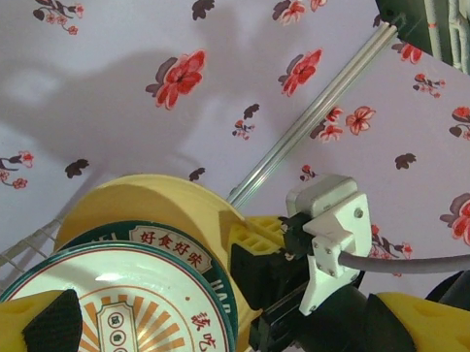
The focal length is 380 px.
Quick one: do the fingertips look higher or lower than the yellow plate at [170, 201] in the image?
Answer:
Lower
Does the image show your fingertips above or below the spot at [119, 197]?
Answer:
Below
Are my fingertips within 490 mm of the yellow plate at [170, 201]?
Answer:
Yes
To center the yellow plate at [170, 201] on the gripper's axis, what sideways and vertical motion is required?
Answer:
Left: 48 mm and down: 117 mm
